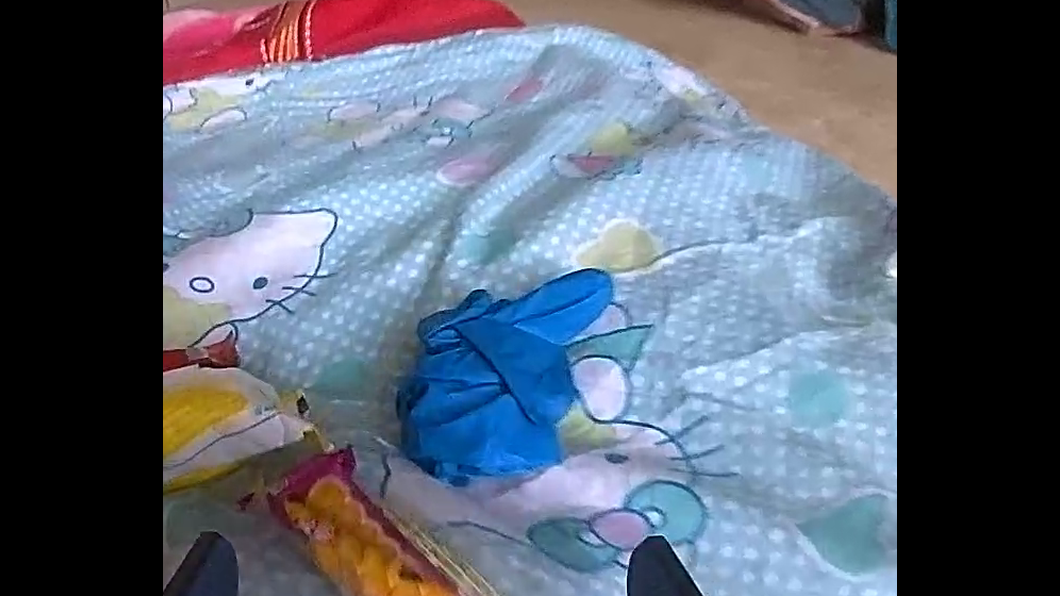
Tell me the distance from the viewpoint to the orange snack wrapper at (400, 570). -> I'd estimate 13 cm.
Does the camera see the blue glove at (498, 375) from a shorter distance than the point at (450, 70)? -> Yes
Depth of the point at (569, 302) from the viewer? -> That's 22 cm.
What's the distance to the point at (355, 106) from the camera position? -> Depth: 43 cm.
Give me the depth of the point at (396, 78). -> About 46 cm from the camera.
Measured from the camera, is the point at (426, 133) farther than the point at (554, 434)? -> Yes
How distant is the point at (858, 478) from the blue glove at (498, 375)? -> They're about 11 cm apart.
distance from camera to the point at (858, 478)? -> Close to 17 cm.
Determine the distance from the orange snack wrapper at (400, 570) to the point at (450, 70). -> 40 cm or so.
